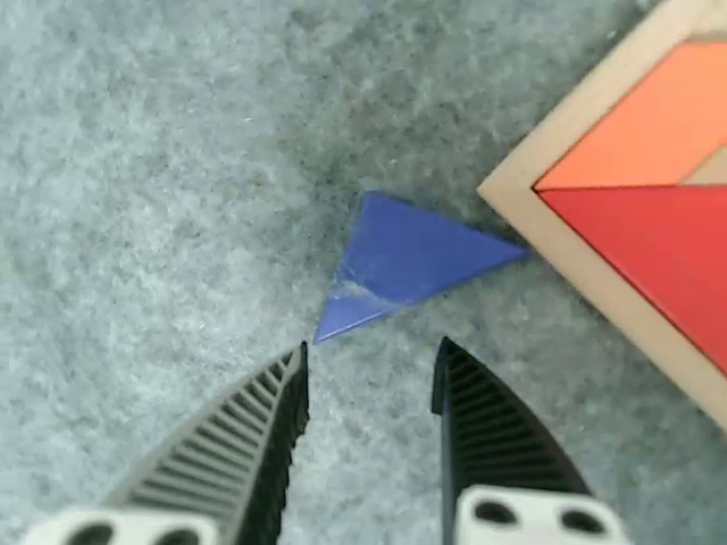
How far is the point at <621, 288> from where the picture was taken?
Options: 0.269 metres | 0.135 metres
0.135 metres
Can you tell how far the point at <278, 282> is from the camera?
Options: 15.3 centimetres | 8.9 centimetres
15.3 centimetres
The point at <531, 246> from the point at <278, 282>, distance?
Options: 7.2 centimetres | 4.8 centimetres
7.2 centimetres
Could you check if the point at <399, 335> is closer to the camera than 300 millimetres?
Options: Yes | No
Yes
